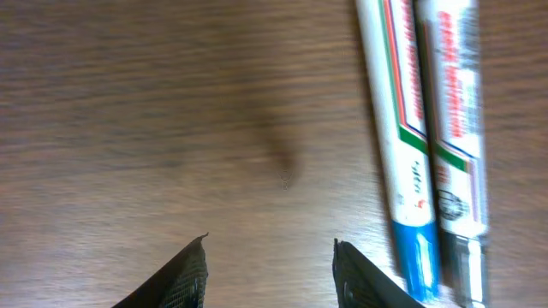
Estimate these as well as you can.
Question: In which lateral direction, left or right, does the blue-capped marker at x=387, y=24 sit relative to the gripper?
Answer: Right.

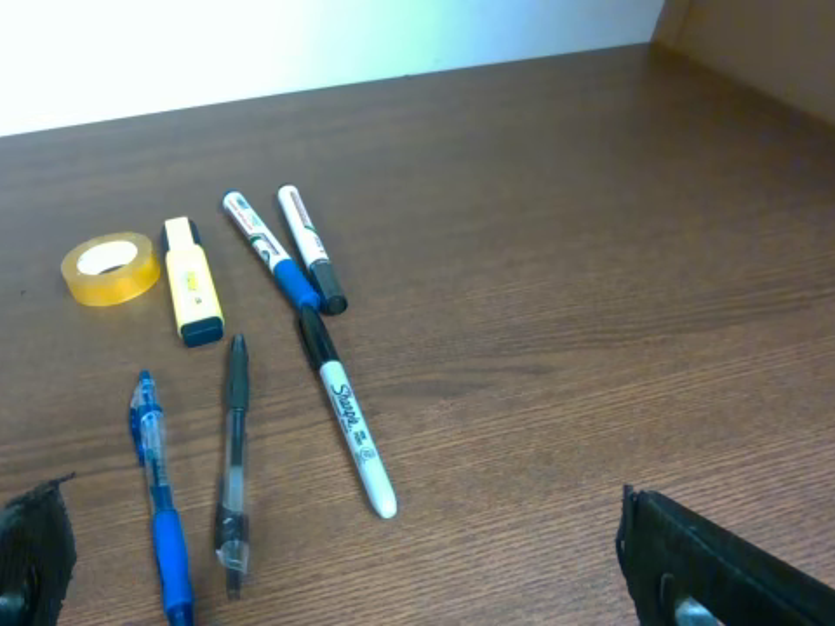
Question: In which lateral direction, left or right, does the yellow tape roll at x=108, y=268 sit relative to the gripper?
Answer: Left.

